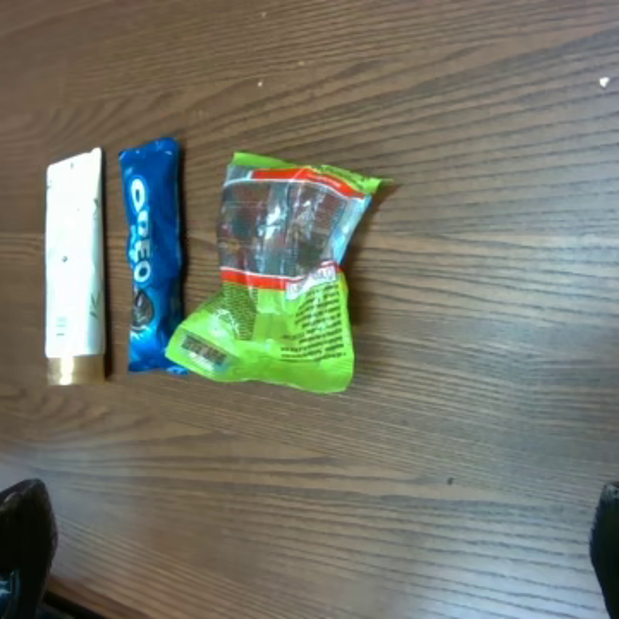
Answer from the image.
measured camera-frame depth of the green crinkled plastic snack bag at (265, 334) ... 383 millimetres
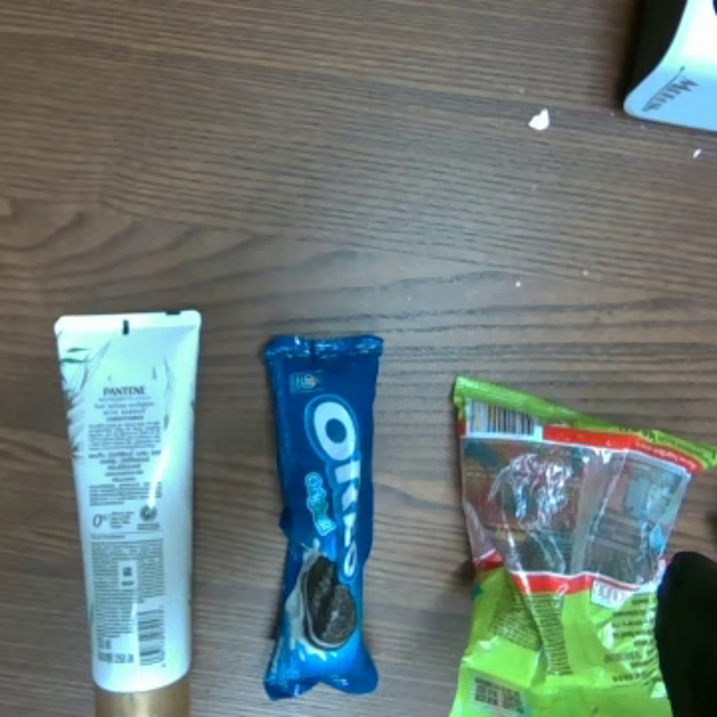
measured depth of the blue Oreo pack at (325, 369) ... 329 millimetres
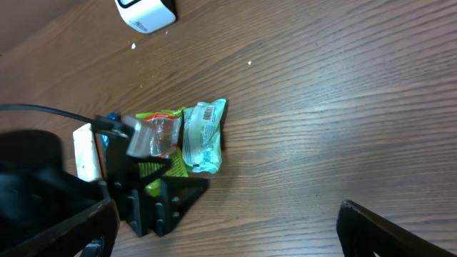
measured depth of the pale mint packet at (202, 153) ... 379 millimetres
